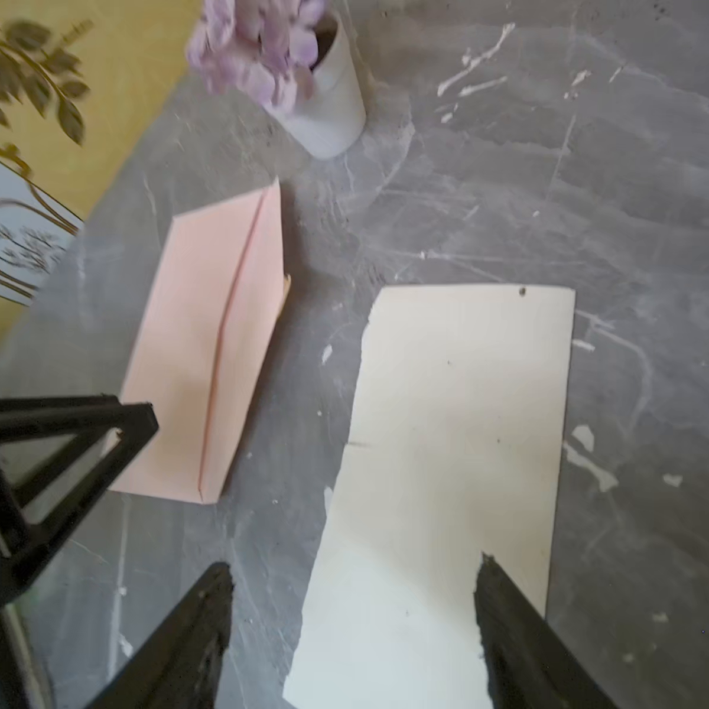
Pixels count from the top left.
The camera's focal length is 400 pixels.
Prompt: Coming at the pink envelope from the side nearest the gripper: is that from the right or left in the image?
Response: Right

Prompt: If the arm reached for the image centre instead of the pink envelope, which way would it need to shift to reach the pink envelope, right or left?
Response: Left

